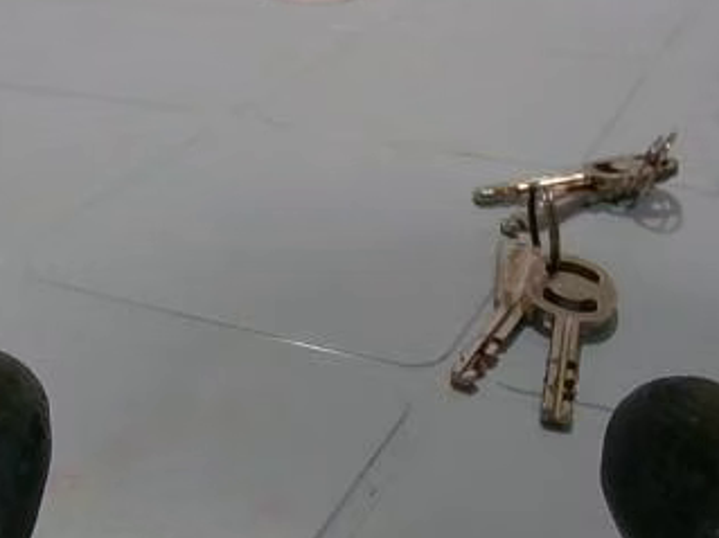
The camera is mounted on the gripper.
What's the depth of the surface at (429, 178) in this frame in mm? Roughly 276 mm.
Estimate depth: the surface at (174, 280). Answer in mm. The depth is 221 mm.
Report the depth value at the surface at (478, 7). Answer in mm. It's 444 mm away.
